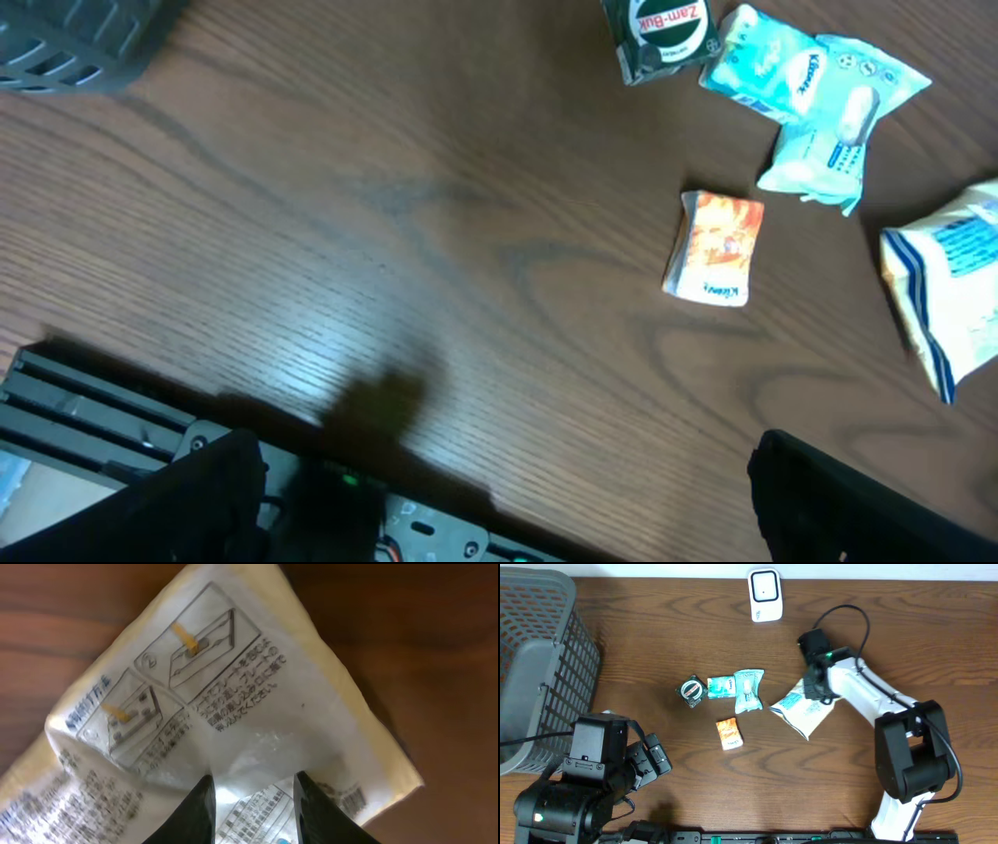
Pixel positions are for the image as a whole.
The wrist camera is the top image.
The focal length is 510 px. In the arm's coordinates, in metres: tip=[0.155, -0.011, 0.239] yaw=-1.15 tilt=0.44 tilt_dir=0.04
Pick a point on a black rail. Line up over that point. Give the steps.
Black rail: pixel (94, 414)
Going straight down, the gripper lands at: (436, 311)
Error right in the picture ≈ -0.204 m
Error up in the picture ≈ -0.060 m
Picture right, in the arm's axes = (cos(yaw), sin(yaw)) = (cos(-1.15), sin(-1.15)) = (0.408, -0.913)
Picture up, in the arm's axes = (-sin(yaw), cos(yaw)) = (0.913, 0.408)
Move = error right · picture right + error up · picture up = -0.204 · (0.408, -0.913) + (-0.060) · (0.913, 0.408) = (-0.138, 0.162) m
Target = tip + move = (0.155, -0.011) + (-0.138, 0.162) = (0.017, 0.151) m
Distance to move = √((-0.138)² + 0.162²) = 0.213 m
Lined up to begin with (within 0.02 m)? 0.213 ≥ 0.02, so no
